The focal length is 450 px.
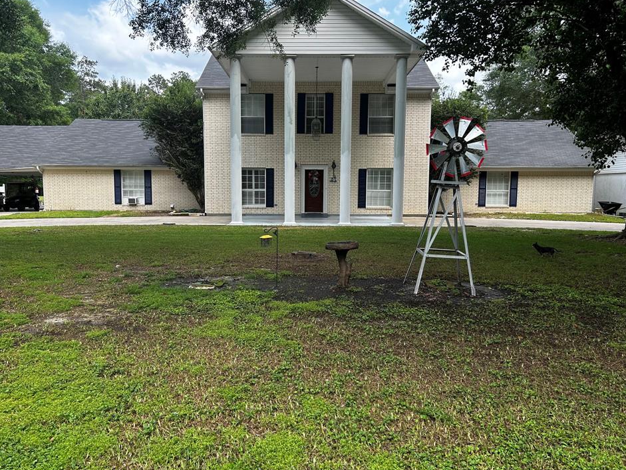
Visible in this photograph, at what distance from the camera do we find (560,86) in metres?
11.8

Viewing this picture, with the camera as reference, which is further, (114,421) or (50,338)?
(50,338)

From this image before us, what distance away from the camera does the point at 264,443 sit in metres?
2.42

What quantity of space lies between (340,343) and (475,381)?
120cm

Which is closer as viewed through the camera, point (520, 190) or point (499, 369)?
point (499, 369)

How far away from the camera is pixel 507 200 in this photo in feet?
69.7

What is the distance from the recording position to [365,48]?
1490 centimetres

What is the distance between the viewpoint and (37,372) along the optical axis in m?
3.25

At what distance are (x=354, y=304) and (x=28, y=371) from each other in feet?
10.9

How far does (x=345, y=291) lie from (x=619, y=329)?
9.86 ft

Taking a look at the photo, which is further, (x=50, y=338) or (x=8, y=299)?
(x=8, y=299)

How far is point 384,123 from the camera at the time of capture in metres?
18.6

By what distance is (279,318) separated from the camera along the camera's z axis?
184 inches

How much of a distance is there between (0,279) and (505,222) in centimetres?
1575

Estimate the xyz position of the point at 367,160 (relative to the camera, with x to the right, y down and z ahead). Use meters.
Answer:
(2.27, -3.11, 18.66)

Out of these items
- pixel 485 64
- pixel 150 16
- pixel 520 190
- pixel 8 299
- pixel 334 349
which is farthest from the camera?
pixel 520 190

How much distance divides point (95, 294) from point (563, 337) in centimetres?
530

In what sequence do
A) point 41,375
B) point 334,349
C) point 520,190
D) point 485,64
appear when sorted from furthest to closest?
point 520,190 > point 485,64 > point 334,349 > point 41,375

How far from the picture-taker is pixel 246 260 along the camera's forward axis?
8.28 meters

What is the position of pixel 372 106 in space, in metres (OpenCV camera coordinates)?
(2.46, -5.30, 18.52)

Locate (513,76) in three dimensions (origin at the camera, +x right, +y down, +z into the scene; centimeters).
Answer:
(1561, -1228, 3508)

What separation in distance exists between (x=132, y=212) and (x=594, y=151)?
18238mm

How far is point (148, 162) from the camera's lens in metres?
20.9
